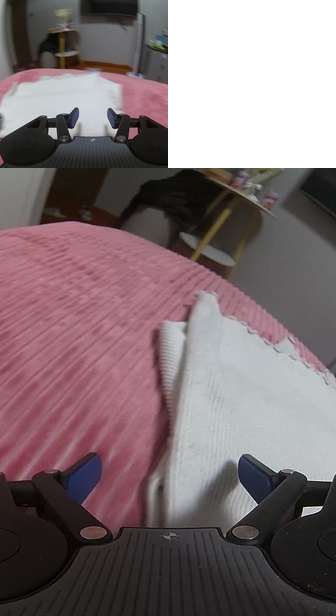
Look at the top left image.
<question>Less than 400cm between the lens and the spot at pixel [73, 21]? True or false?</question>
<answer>true</answer>
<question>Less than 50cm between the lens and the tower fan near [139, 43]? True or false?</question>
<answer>false</answer>
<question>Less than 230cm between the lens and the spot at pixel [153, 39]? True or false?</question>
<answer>true</answer>
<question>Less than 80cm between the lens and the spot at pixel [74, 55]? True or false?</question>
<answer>false</answer>
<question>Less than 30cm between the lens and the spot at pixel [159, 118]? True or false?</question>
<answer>true</answer>
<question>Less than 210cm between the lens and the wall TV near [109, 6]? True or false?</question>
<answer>true</answer>
